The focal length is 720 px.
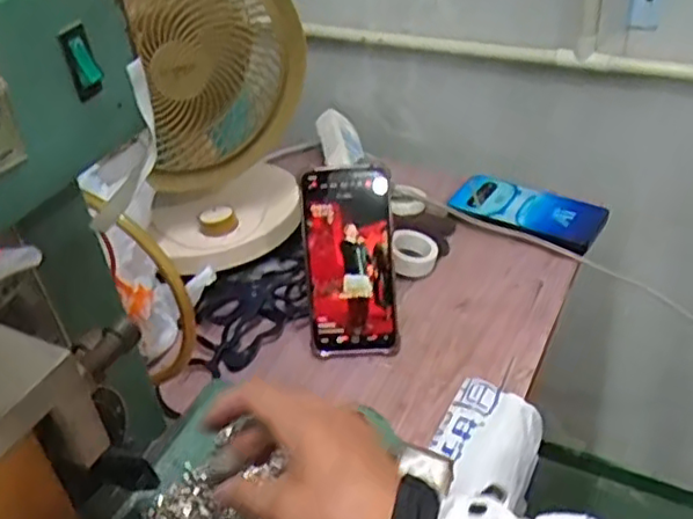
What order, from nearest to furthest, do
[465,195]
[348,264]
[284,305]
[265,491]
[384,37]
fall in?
1. [265,491]
2. [348,264]
3. [284,305]
4. [465,195]
5. [384,37]

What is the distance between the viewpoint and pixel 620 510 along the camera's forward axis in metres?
1.290

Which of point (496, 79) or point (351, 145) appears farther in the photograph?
point (496, 79)

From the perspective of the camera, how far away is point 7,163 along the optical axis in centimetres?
28.4

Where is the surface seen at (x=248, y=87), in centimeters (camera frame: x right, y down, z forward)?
(-10.0, -17.6, 73.4)

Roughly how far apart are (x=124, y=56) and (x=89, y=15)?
0.085 feet

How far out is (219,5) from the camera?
1.973 ft

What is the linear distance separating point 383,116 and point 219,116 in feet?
1.616

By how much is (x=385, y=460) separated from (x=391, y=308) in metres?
0.275

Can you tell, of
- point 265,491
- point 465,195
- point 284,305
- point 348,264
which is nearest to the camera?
point 265,491

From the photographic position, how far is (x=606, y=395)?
1.193 meters

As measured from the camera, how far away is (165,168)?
26.00 inches

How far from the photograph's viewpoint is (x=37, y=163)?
0.291 meters

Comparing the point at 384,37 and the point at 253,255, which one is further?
the point at 384,37

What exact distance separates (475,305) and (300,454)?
36.2 centimetres

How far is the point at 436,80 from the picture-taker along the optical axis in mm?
1100

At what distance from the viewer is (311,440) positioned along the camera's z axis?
361mm

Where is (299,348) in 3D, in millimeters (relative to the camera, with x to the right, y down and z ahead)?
(-43, 82, 665)

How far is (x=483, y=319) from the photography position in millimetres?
675

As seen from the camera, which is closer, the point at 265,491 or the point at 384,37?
the point at 265,491

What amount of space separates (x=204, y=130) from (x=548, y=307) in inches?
14.28

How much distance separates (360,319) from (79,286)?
293 mm

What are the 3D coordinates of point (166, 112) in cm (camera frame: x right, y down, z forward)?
(-16.0, -13.0, 63.8)
